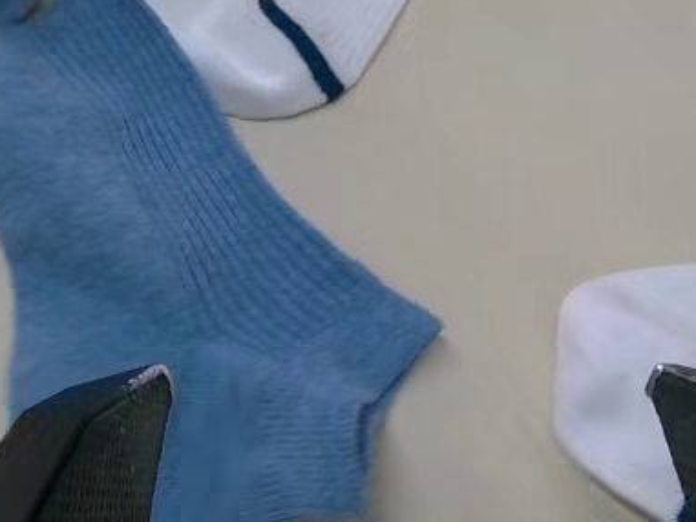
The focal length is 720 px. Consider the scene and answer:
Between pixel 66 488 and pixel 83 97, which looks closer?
pixel 66 488

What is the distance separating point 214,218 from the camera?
0.185 meters

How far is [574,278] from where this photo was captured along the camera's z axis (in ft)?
0.625

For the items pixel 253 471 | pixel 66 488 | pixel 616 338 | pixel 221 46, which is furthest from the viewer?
pixel 221 46

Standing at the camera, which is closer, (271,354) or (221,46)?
(271,354)

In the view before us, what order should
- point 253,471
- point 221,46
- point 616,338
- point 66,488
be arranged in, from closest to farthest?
point 66,488 → point 253,471 → point 616,338 → point 221,46

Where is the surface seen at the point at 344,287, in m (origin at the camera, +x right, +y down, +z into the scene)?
(-0.001, 0.007, 0.176)

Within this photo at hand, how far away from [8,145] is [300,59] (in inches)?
3.44

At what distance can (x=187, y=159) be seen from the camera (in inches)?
7.70

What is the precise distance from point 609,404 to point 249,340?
8.5 centimetres

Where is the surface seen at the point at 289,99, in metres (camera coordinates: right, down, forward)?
(-0.017, -0.048, 0.217)

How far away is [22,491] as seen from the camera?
0.206 ft

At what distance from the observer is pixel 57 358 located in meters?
0.161

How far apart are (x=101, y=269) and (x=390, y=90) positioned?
0.346 ft

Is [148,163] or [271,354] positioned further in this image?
[148,163]

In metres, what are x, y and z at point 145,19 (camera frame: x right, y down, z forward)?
(-0.060, -0.071, 0.216)

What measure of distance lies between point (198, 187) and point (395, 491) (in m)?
0.094

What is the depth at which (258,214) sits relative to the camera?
0.187 meters

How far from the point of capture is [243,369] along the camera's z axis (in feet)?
0.513

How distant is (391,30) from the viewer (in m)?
0.240

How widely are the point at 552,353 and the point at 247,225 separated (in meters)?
0.084

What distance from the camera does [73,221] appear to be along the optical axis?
17.6 cm

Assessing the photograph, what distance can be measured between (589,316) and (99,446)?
136 mm
